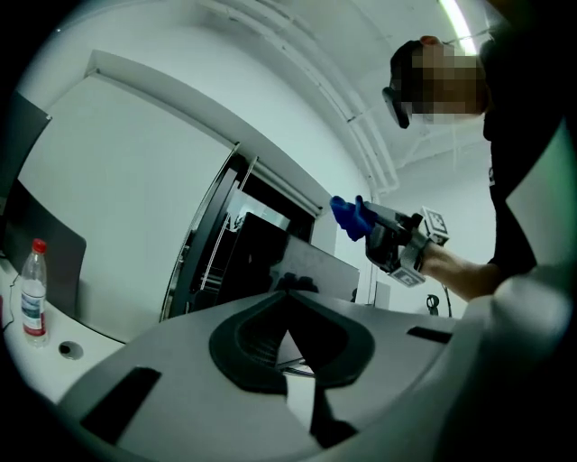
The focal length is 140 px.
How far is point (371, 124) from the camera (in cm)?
114.2
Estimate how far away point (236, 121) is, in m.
0.576
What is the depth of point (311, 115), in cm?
110.5
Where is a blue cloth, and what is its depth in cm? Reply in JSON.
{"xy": [355, 218], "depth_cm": 24.4}
